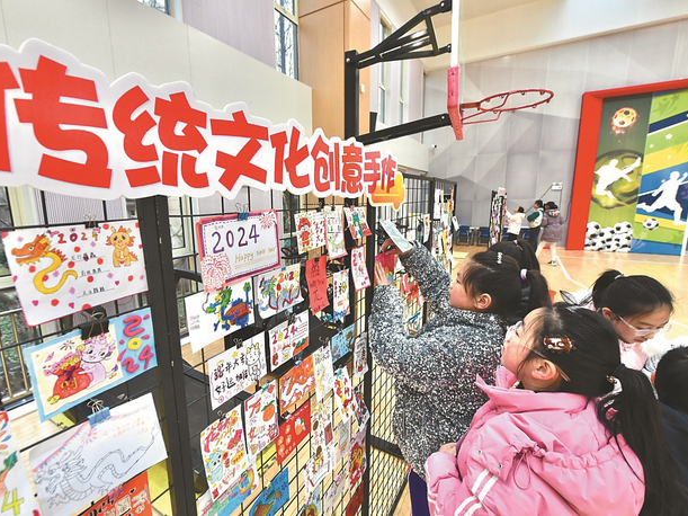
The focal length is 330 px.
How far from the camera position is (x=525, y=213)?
9559 mm

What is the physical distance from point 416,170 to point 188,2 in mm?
7445

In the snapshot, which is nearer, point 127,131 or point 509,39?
point 127,131

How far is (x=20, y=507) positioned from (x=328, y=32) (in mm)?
5821

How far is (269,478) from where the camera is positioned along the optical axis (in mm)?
1912

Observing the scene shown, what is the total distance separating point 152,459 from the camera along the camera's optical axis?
67cm

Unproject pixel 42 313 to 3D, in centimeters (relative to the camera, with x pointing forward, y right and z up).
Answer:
(50, -47, -9)

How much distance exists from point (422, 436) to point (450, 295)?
49cm

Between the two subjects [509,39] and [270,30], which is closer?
[270,30]

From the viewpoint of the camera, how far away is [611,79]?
8.36 metres

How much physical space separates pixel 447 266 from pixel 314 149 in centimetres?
234

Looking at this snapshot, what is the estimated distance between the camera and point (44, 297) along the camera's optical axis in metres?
0.50

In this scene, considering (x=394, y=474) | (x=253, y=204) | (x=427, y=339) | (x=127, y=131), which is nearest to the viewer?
(x=127, y=131)

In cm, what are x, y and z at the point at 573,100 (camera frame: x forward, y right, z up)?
(873, 587, 403)

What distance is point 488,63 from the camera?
30.8 ft

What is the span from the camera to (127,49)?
270 centimetres

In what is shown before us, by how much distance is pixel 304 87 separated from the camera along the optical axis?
5.00 metres

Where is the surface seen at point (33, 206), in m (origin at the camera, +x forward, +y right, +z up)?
(1.54, -1.51, 0.25)

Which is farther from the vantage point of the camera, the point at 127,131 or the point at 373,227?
the point at 373,227

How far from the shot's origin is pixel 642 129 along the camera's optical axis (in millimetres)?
8238

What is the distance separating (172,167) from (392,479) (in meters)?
2.22

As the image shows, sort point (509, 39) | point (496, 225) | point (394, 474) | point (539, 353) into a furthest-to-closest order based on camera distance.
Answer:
point (509, 39) > point (496, 225) > point (394, 474) > point (539, 353)

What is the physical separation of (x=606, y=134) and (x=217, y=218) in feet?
35.4
